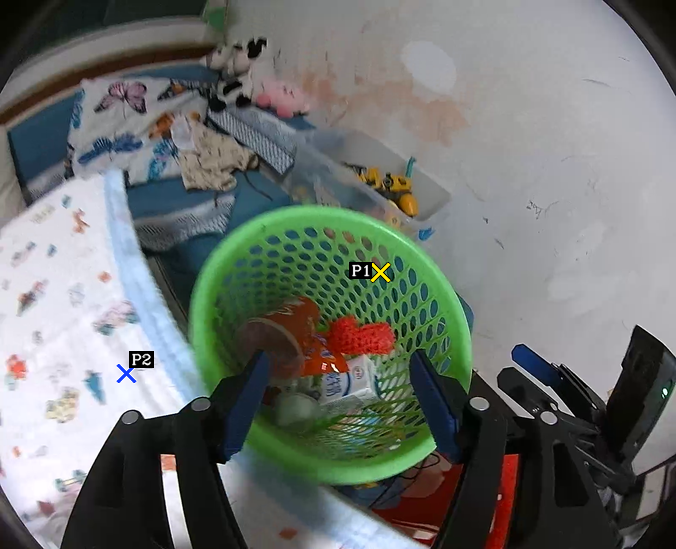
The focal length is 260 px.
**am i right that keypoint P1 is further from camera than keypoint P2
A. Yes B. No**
A

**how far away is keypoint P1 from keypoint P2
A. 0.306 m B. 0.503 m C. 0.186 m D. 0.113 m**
A

